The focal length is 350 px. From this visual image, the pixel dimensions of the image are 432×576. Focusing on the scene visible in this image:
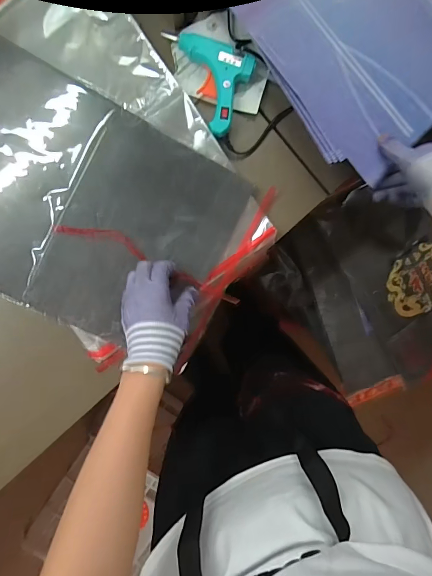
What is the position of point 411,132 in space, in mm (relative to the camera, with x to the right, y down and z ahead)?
(270, -214, 488)

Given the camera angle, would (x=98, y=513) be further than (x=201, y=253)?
No

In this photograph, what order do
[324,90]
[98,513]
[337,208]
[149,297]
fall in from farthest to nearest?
1. [337,208]
2. [324,90]
3. [149,297]
4. [98,513]

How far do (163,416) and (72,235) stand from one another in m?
0.93

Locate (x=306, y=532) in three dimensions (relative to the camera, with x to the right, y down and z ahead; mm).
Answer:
(83, 224, 324)

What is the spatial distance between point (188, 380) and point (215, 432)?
0.22m

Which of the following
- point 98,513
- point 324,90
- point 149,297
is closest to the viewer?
point 98,513

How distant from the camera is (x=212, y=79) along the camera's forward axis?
0.47 m

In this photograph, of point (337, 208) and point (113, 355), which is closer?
point (113, 355)

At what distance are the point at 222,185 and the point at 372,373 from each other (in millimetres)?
468

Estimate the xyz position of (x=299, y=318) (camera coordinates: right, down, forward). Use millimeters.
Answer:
(182, 66, 773)

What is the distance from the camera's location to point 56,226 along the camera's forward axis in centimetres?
44.9

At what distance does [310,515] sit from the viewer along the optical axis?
1.114 ft

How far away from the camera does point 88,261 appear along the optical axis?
470 millimetres

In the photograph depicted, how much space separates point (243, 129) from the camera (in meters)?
0.49

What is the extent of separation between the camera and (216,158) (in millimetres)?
472

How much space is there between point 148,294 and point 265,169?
241 millimetres

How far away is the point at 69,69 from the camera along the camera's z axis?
463 mm

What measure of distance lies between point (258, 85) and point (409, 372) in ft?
1.93

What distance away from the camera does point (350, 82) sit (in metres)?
0.48

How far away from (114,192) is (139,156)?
5.6cm

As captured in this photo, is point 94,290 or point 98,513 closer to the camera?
point 98,513

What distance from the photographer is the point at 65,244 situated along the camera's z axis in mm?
458
